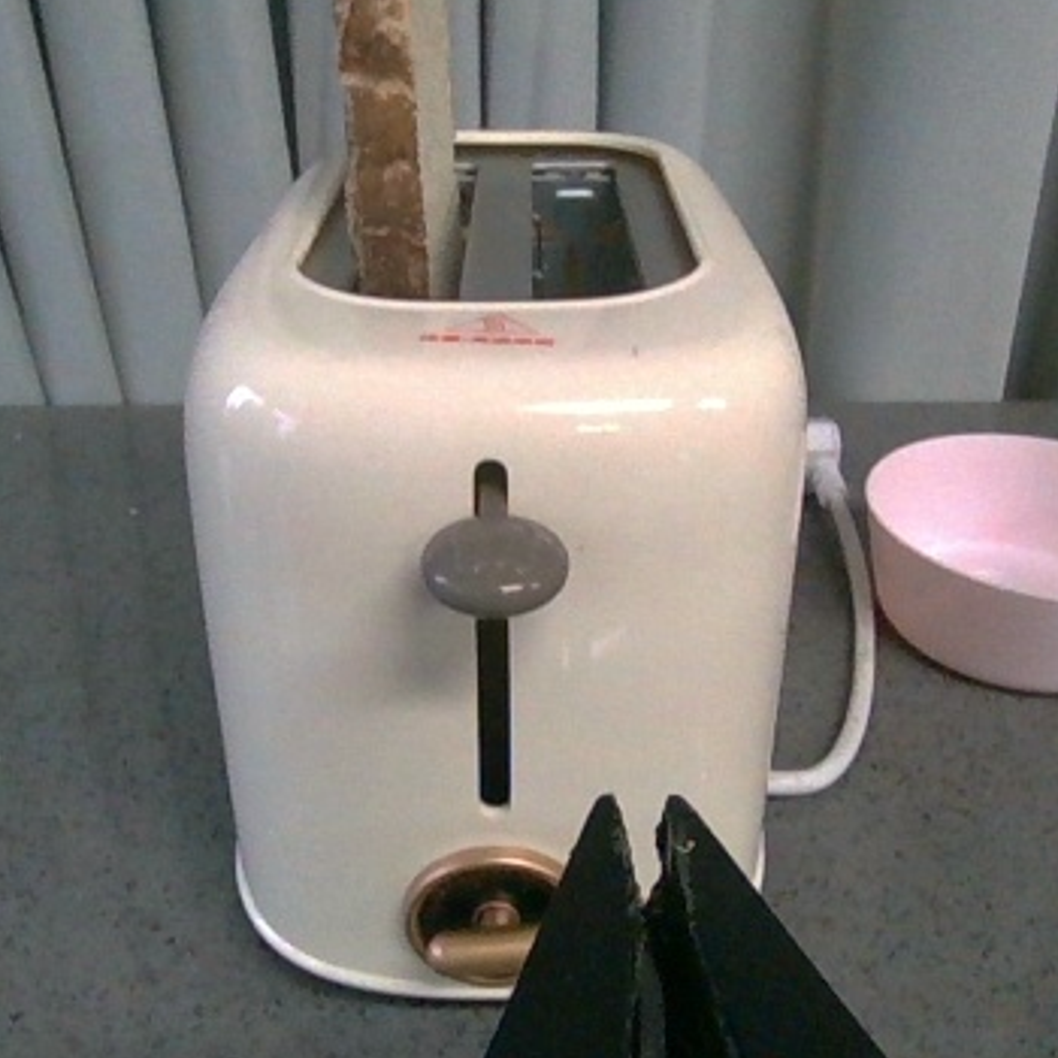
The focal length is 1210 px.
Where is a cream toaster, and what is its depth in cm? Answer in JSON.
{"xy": [497, 548], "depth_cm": 19.4}
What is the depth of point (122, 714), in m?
0.383
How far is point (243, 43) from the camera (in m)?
0.500
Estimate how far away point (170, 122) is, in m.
0.527
